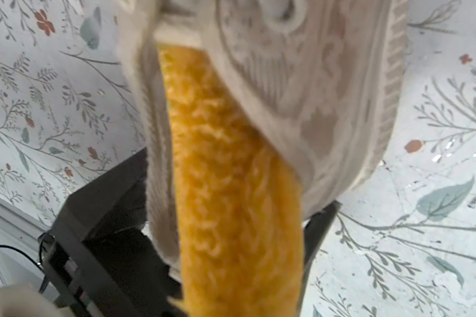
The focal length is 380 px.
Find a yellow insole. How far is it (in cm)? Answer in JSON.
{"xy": [238, 190], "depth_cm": 7.5}
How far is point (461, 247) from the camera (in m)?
0.191
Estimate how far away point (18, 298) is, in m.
0.118
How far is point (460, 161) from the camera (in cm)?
17.2
